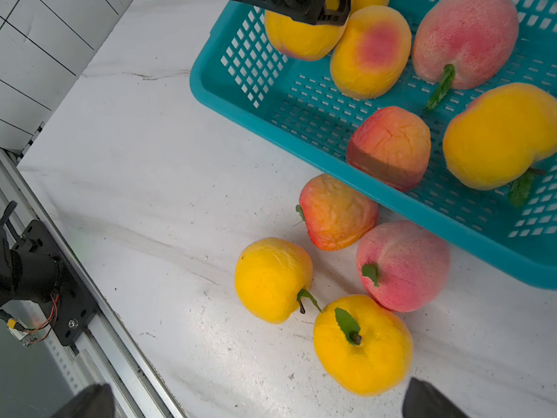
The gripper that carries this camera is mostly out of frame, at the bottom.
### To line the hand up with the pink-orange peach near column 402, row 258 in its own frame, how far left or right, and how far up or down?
113 mm to the right and 40 mm down

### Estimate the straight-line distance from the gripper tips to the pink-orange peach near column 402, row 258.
188 mm

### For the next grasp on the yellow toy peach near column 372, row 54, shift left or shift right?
Right

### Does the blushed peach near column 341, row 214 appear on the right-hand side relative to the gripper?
Yep

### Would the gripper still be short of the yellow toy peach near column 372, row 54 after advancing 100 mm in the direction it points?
Yep

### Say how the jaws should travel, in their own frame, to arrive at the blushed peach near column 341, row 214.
75 mm to the right, 26 mm down and 190 mm forward

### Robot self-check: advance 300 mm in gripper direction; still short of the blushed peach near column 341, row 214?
Nope

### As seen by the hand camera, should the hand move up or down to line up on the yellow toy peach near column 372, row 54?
Up

